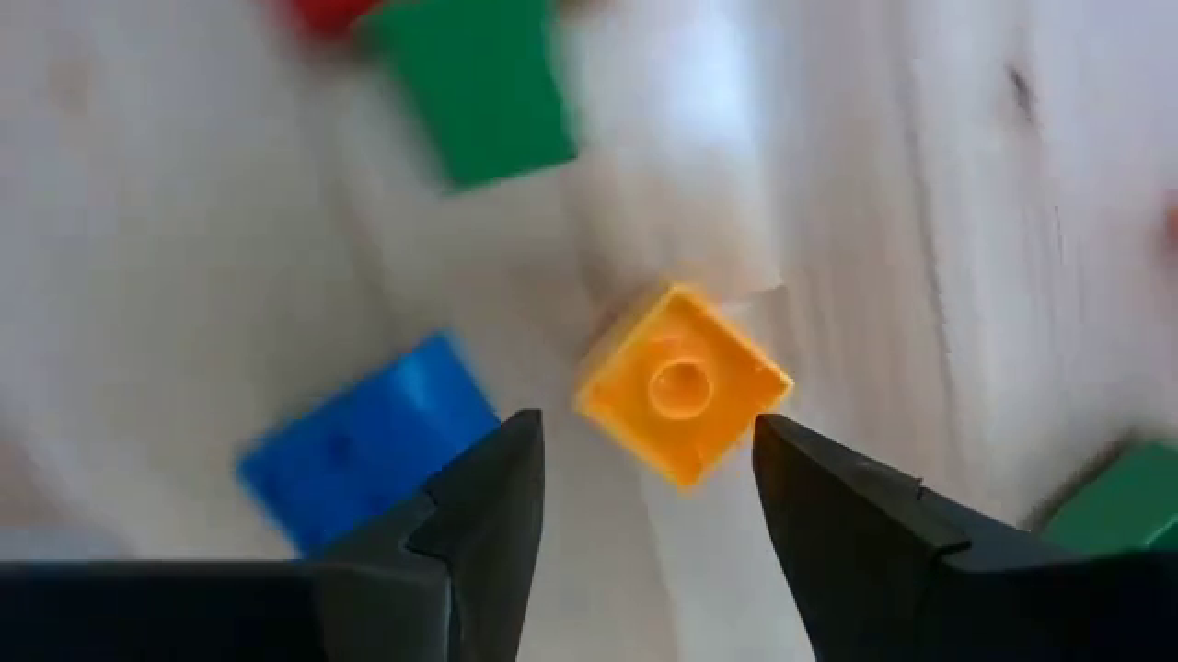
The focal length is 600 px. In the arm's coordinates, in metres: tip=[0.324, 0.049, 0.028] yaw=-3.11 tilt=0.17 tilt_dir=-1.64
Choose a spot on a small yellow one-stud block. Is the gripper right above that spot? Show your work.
Small yellow one-stud block: at (681, 383)
Where the gripper would land: (653, 414)
Error right in the image ≈ 0.006 m
Error up in the image ≈ 0.007 m
Image right, in the arm's axes = (cos(yaw), sin(yaw)) = (cos(-3.11), sin(-3.11)) = (-1.000, -0.032)
Image up, in the arm's axes = (-sin(yaw), cos(yaw)) = (0.032, -1.000)
Move = error right · image right + error up · image up = 0.006 · (-1.000, -0.032) + 0.007 · (0.032, -1.000) = (-0.006, -0.007) m
New position = tip + move = (0.324, 0.049) + (-0.006, -0.007) = (0.318, 0.042) m
Length of the move = √((-0.006)² + (-0.007)²) = 0.009 m
Lined up (within 0.02 m)? 0.009 < 0.02, so yes
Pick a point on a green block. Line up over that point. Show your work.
Green block: at (483, 92)
Where the gripper would land: (653, 414)
Error right in the image ≈ -0.033 m
Error up in the image ≈ 0.062 m
Image right, in the arm's axes = (cos(yaw), sin(yaw)) = (cos(-3.11), sin(-3.11)) = (-1.000, -0.032)
Image up, in the arm's axes = (-sin(yaw), cos(yaw)) = (0.032, -1.000)
Move = error right · image right + error up · image up = -0.033 · (-1.000, -0.032) + 0.062 · (0.032, -1.000) = (0.035, -0.061) m
New position = tip + move = (0.324, 0.049) + (0.035, -0.061) = (0.359, -0.012) m
Length of the move = √(0.035² + (-0.061)²) = 0.070 m
Lined up before the move (within 0.02 m)? 0.070 ≥ 0.02, so no
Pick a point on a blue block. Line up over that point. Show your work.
Blue block: at (359, 458)
Where the gripper would land: (653, 414)
Error right in the image ≈ -0.059 m
Error up in the image ≈ -0.009 m
Image right, in the arm's axes = (cos(yaw), sin(yaw)) = (cos(-3.11), sin(-3.11)) = (-1.000, -0.032)
Image up, in the arm's axes = (-sin(yaw), cos(yaw)) = (0.032, -1.000)
Move = error right · image right + error up · image up = -0.059 · (-1.000, -0.032) + (-0.009) · (0.032, -1.000) = (0.059, 0.011) m
New position = tip + move = (0.324, 0.049) + (0.059, 0.011) = (0.383, 0.060) m
Length of the move = √(0.059² + 0.011²) = 0.060 m
Lined up before the move (within 0.02 m)? 0.060 ≥ 0.02, so no
